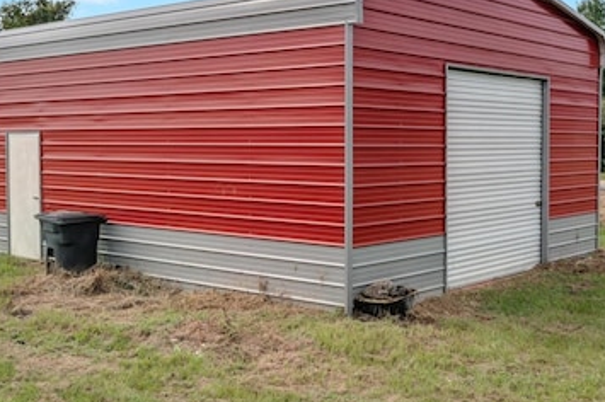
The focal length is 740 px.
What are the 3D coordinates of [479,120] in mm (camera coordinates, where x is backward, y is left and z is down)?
(-8380, -1982, -908)

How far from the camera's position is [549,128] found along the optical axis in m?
9.53

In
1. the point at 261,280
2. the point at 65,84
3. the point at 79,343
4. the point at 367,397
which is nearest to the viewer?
the point at 367,397

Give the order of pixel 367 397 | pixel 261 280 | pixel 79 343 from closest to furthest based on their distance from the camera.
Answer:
pixel 367 397 → pixel 79 343 → pixel 261 280

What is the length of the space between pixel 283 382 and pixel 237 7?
3959 millimetres

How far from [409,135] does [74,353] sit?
146 inches

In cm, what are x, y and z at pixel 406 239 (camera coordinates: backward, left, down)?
(-733, -102, 37)

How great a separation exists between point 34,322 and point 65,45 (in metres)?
4.14

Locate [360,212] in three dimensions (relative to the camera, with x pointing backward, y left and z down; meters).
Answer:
(-6.78, -0.52, 0.10)

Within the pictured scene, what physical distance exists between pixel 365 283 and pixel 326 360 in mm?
1472

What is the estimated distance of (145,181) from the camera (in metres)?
8.51

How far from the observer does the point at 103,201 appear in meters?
9.04

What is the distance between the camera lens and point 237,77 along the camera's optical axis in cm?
748

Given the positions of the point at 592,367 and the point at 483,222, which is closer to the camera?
the point at 592,367

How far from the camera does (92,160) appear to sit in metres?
9.15

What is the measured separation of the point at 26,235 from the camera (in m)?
10.1

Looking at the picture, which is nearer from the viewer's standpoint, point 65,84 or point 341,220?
point 341,220

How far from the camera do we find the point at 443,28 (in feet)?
25.2

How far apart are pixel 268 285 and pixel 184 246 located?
50.4 inches

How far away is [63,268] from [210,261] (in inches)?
76.4

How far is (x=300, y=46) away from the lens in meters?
6.90

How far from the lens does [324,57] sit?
6.72 metres

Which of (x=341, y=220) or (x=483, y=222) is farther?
(x=483, y=222)
